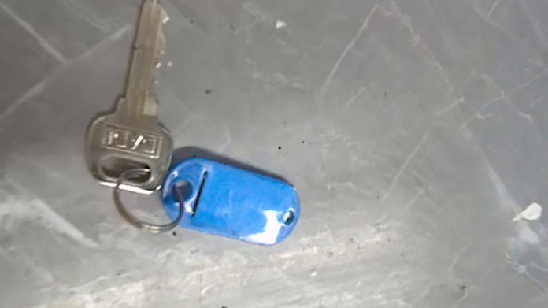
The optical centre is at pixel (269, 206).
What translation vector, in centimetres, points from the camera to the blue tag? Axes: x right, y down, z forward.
[-0.5, 0.0, 17.4]
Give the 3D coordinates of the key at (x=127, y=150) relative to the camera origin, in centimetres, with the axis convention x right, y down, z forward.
[-3.9, -1.5, 16.3]
